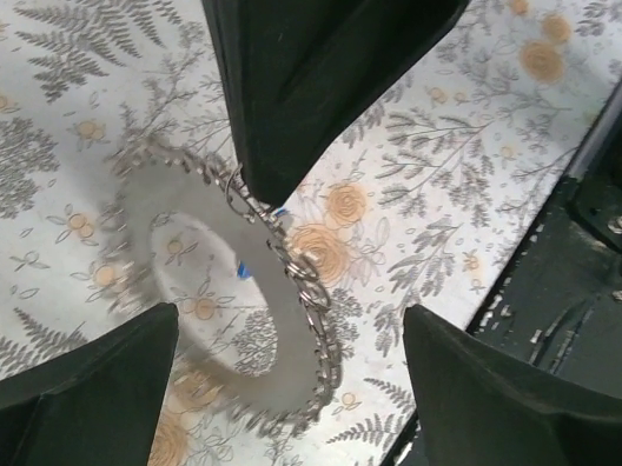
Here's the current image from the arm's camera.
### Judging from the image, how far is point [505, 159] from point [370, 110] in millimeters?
approx 111 mm

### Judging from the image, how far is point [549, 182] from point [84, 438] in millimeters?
approx 362 mm

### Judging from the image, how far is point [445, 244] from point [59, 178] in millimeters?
approx 252 mm

